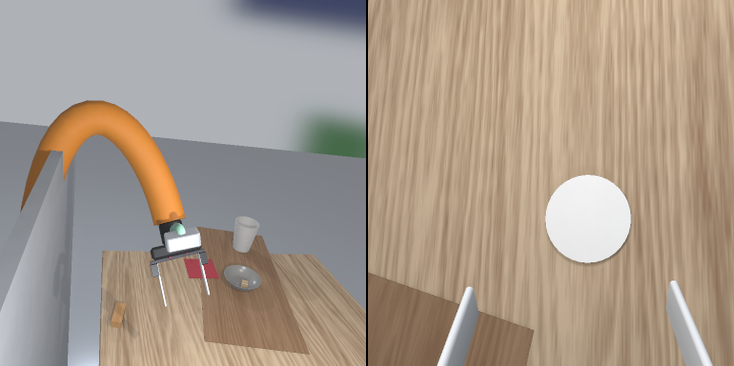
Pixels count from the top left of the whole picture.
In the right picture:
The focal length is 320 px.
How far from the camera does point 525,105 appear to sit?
38.6 cm

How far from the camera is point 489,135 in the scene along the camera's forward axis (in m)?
0.40

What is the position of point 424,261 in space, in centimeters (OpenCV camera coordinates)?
(-15.1, 9.5, 39.7)

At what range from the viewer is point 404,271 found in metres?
0.40

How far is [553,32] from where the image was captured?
388 mm

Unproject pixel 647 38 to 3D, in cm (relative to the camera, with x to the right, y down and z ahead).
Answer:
(10.9, -16.3, 34.9)

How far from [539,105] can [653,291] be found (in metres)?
0.24

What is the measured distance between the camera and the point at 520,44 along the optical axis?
401 mm

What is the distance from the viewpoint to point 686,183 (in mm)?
312

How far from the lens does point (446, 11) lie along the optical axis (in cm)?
44.6

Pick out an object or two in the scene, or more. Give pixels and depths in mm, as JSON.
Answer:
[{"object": "coaster", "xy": [587, 219], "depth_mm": 336}]

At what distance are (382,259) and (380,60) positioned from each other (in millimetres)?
277

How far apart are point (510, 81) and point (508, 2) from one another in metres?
0.11

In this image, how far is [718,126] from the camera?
31.1 centimetres
